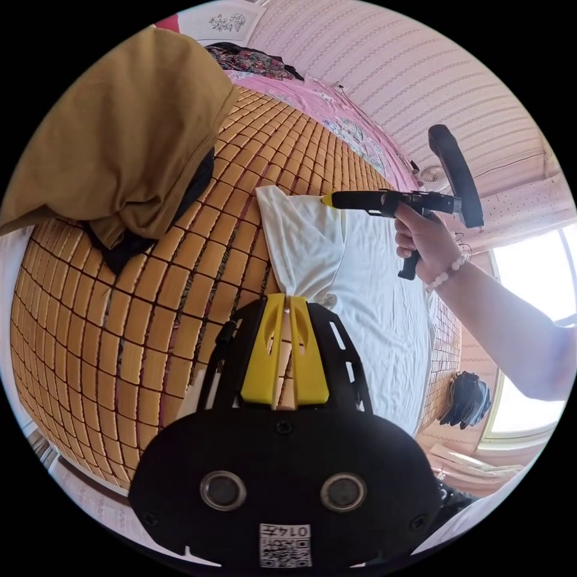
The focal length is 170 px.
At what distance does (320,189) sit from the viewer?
0.247 meters

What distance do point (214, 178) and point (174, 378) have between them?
220mm

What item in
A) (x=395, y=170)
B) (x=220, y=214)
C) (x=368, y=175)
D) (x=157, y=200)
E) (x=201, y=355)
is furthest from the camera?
(x=395, y=170)

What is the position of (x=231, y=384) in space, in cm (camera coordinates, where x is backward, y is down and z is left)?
(-6.1, 3.8, 2.5)

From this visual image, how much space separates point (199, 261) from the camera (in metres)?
0.146

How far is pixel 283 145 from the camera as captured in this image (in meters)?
0.227

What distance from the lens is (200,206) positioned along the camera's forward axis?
6.03 inches

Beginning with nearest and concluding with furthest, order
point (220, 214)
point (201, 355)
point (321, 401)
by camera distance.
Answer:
point (321, 401) < point (201, 355) < point (220, 214)

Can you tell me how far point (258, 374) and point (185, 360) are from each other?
0.103 m

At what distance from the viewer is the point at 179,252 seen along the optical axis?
137 mm

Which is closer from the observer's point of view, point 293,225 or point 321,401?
point 321,401

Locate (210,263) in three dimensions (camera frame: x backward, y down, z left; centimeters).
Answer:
(-15.1, -2.9, 7.8)

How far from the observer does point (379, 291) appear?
0.914 feet

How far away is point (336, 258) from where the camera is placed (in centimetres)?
23.3

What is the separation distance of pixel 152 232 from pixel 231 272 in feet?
0.273

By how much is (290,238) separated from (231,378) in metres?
0.177

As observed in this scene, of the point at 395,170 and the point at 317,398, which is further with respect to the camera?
the point at 395,170

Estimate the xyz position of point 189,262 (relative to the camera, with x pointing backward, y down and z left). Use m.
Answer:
(-0.141, -0.028, 0.095)

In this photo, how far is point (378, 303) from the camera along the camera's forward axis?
0.896 feet

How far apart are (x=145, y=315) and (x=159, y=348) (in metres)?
0.031

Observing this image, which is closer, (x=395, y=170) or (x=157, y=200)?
(x=157, y=200)

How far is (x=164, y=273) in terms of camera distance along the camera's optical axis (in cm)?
12.7

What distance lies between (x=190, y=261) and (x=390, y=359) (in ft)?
1.128
